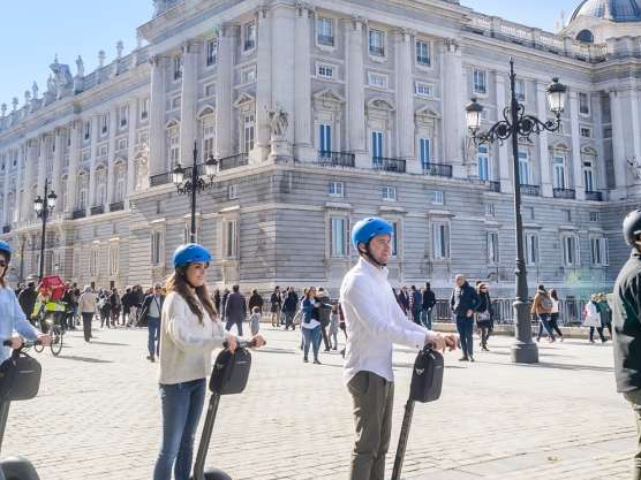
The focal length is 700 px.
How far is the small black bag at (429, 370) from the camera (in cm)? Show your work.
Endpoints: (430, 346), (423, 403)
Real size ≈ 26.8 cm
Size in pixels = √((430 - 423)² + (403 - 346)²) = 57 px
Depth = focal length × real size / size in pixels = 700 × 26.8 / 57 = 329.1 cm
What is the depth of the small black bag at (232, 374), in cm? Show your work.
Endpoints: (238, 346), (238, 393)
Real size ≈ 23.7 cm
Size in pixels = 393 - 346 = 47 px
Depth = focal length × real size / size in pixels = 700 × 23.7 / 47 = 353.0 cm
